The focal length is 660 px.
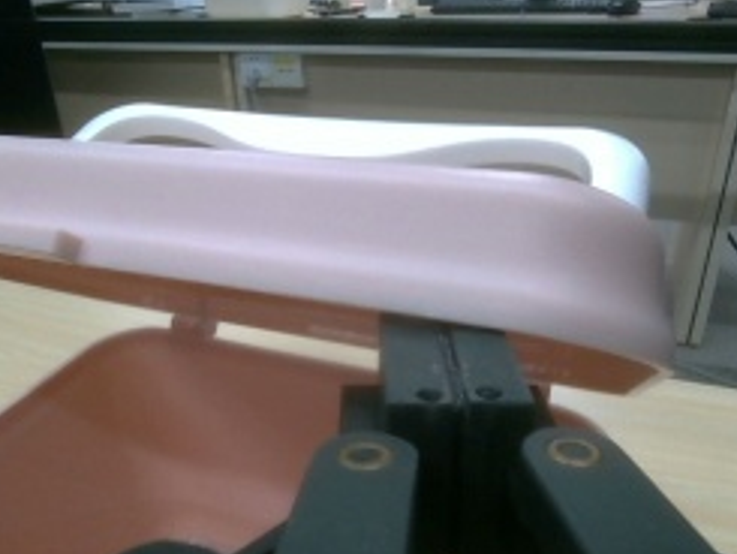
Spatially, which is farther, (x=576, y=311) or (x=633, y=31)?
(x=633, y=31)

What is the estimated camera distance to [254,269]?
0.321 feet

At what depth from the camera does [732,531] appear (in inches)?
12.97

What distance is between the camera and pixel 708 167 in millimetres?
1384

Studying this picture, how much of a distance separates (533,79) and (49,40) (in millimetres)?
990

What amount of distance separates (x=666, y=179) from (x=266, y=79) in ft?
3.182

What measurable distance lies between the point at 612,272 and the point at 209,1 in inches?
69.06

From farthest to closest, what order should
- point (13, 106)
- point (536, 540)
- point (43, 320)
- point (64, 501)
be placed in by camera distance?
point (13, 106)
point (43, 320)
point (64, 501)
point (536, 540)

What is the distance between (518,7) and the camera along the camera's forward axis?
5.189 ft

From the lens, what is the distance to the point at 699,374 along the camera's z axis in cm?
144.3

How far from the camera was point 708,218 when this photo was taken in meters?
1.428

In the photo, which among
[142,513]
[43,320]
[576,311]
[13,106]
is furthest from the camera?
[13,106]

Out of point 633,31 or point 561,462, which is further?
point 633,31

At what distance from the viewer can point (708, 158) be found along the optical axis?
4.515 ft

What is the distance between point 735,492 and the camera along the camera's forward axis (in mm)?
353

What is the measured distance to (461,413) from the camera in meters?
0.076

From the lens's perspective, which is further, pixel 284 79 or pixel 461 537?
pixel 284 79

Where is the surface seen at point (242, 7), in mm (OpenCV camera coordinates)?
(-308, -656, 1621)

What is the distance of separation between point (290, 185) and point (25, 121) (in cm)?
166.4

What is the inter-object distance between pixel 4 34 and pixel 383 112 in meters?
0.844

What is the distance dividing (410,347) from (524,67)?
1.455 m

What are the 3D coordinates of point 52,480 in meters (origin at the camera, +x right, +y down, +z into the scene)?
(-0.129, 0.083, 0.263)

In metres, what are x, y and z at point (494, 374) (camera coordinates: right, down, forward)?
(0.016, 0.012, 0.080)
